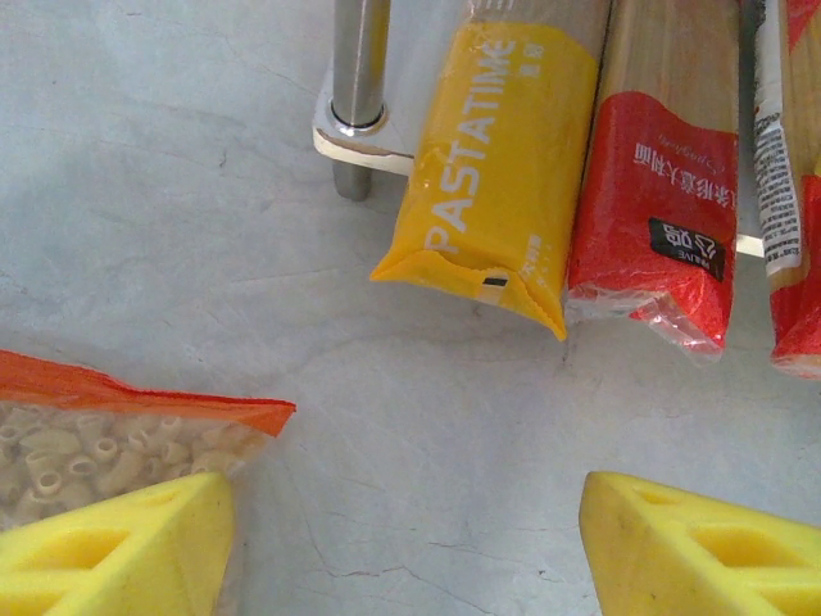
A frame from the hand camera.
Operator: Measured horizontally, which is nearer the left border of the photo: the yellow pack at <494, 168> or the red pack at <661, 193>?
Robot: the yellow pack
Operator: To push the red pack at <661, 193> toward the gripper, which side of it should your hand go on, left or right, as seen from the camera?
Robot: right
